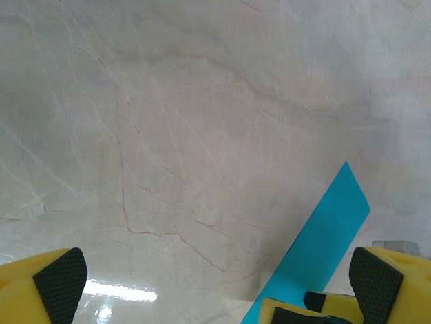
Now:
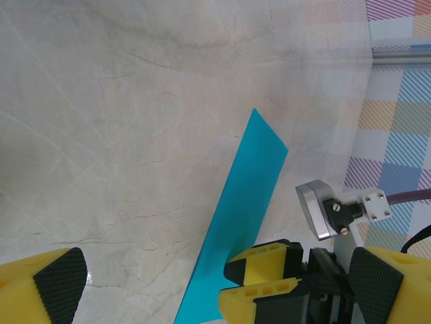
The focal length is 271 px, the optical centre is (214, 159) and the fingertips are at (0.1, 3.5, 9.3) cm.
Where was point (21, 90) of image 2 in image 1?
[207, 126]
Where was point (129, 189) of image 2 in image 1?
[245, 201]
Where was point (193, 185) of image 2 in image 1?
[286, 212]
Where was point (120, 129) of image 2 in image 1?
[248, 158]
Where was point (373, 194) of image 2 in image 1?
out of view
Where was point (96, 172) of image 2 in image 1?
[230, 183]
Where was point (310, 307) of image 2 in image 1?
out of view
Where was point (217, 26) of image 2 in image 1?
[324, 97]
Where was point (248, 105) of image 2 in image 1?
[340, 159]
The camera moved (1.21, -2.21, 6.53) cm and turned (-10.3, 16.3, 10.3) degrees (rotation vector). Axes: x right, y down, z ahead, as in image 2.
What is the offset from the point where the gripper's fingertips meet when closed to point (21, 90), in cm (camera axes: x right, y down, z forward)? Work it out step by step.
Match in image 1: (207, 126)
Lens distortion: small
Corrected for the turn = (207, 126) rotated by (10.3, -16.3, -10.3) degrees = (114, 81)
Shift in x = 114 - 21 = 93 px
Pixels from centre = 114 - 214 = -100 px
Depth = (focal length * move right - pixels from centre * move ahead) / shift = (271 * 1.21 - (-100) * 6.53) / 93 = (327.91 - (-653)) / 93 = 980.91 / 93 = 10.5 cm
Right of the camera = (x - centre x) * depth / focal length = (21 - 214) * 10.5 / 271 = -7.5 cm
Down from the camera = (y - centre y) * depth / focal length = (90 - 159) * 10.5 / 271 = -2.7 cm
From the fingertips = (right, down, depth) - fingertips = (-7.5, -2.7, 10.5) - (0.1, 3.5, 9.3) = (-7.6, -6.2, 1.2) cm
Would closing now pinch that exact spot? no
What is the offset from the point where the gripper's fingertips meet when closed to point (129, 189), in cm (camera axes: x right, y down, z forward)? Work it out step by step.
Match in image 1: (245, 201)
Lens distortion: small
Corrected for the turn = (245, 201) rotated by (10.3, -16.3, -10.3) degrees = (170, 153)
Shift in x = 170 - 129 = 41 px
Pixels from centre = 170 - 214 = -44 px
Depth = (focal length * move right - pixels from centre * move ahead) / shift = (271 * 1.21 - (-44) * 6.53) / 41 = (327.91 - (-287.32)) / 41 = 615.23 / 41 = 15.0 cm
Right of the camera = (x - centre x) * depth / focal length = (129 - 214) * 15.0 / 271 = -4.7 cm
Down from the camera = (y - centre y) * depth / focal length = (189 - 159) * 15.0 / 271 = 1.7 cm
From the fingertips = (right, down, depth) - fingertips = (-4.7, 1.7, 15.0) - (0.1, 3.5, 9.3) = (-4.8, -1.8, 5.7) cm
Would closing now pinch that exact spot? no
